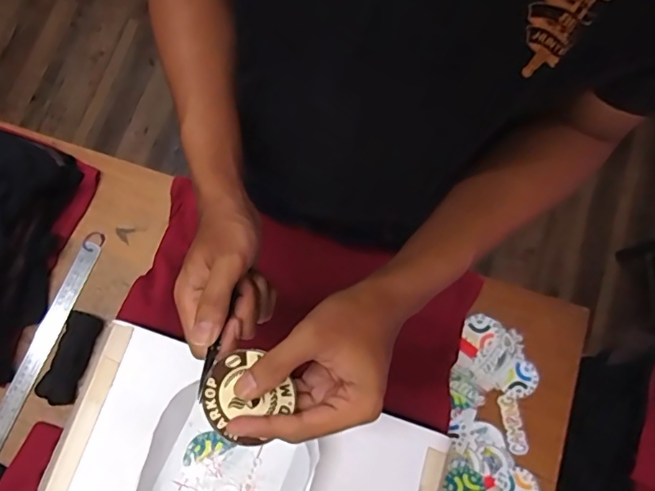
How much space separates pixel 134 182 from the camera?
2.504ft

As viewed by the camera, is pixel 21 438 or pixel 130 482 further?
pixel 21 438

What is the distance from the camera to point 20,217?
0.641 m

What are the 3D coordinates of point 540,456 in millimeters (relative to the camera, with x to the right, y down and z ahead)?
(296, 298, 754)

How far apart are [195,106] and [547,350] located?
629 mm

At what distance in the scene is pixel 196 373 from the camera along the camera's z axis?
565 mm

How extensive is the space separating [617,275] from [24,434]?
163.9cm

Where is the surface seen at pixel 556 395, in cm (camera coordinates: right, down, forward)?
(32.3, 21.6, 76.9)

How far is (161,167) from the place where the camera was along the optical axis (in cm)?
158.9

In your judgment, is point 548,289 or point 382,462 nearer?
point 382,462

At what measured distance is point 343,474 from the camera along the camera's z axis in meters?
0.549

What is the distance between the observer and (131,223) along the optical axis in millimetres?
741

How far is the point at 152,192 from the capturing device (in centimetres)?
76.0

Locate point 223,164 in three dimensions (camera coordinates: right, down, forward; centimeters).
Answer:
(-8.6, -6.6, 41.0)

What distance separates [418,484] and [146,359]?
325 millimetres

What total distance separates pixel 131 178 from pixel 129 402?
1.225 ft

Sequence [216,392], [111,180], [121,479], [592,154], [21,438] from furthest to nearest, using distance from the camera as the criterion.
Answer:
[111,180] > [21,438] > [121,479] > [592,154] > [216,392]

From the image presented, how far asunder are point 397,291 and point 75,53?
170.4cm

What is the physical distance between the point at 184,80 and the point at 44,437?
0.531 m

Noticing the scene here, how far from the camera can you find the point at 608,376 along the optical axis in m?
0.983

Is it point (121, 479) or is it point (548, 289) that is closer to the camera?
point (121, 479)

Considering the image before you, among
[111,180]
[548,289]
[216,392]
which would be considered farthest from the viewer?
[548,289]

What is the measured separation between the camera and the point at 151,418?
1.765ft
